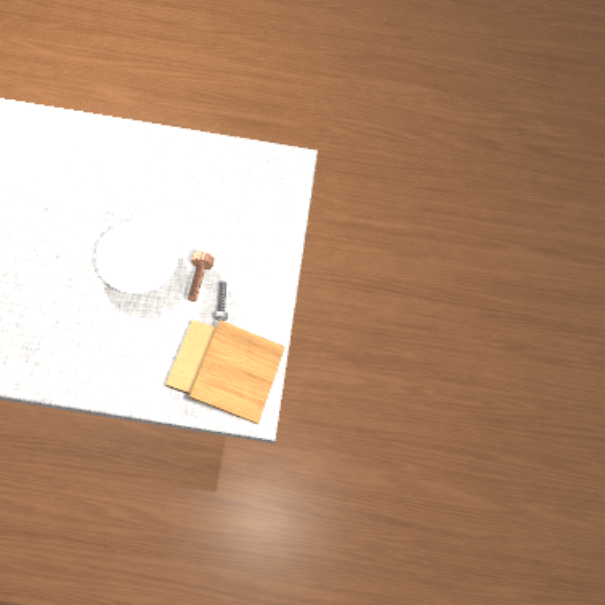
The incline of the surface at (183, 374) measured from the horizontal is 0°.
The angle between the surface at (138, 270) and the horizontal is 0°.
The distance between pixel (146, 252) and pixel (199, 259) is 10 centimetres.
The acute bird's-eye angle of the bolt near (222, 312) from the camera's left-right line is 89°.
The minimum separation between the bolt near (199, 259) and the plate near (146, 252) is 2 centimetres.
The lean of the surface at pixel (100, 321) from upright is 90°.
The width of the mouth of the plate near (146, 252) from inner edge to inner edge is 13 centimetres.
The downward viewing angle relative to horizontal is 66°.
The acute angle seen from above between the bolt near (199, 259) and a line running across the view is 80°.
